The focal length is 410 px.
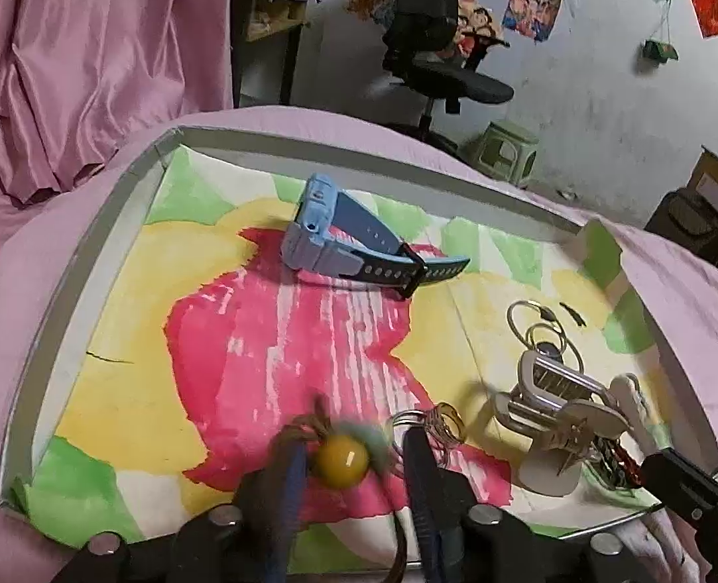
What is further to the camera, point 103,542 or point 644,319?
point 644,319

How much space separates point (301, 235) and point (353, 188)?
0.369 ft

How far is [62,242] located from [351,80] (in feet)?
6.263

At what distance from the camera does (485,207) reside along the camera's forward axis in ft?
1.032

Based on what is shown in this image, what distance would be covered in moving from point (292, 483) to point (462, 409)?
0.358 ft

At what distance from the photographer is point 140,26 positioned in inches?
23.06

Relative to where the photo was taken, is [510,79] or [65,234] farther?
[510,79]

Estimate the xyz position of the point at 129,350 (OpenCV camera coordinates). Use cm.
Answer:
(-9.4, 2.2, 14.7)

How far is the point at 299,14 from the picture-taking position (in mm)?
1453

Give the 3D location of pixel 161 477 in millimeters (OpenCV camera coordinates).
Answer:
(-63, 58, 109)

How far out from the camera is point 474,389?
0.188 meters

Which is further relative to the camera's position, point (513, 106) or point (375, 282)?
point (513, 106)

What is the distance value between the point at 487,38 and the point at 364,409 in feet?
6.507

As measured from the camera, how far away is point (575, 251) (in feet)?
1.072

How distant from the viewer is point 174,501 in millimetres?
103

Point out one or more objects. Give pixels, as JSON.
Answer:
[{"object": "hair tie", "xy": [338, 460]}]

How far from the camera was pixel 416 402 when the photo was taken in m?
0.173

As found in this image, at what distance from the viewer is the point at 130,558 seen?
5.9 cm
